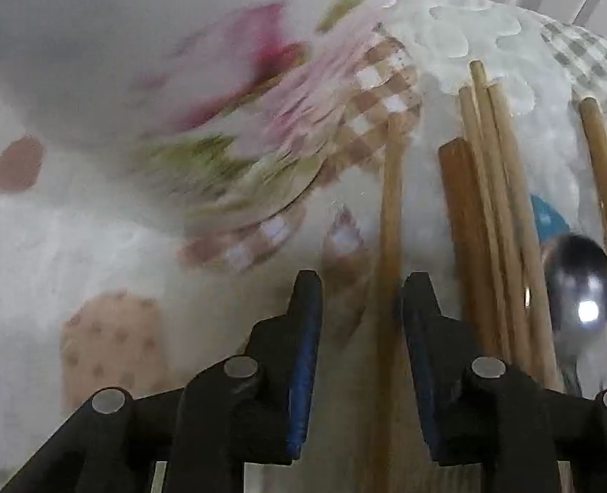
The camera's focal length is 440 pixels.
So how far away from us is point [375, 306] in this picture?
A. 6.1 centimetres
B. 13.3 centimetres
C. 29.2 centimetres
B
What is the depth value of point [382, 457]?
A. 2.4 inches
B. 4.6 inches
B
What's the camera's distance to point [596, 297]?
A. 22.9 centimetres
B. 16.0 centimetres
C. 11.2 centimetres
C
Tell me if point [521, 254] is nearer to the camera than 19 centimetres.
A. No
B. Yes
B
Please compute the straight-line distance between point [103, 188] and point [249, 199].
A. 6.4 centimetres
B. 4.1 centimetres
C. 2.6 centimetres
A
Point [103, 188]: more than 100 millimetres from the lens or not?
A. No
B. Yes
B
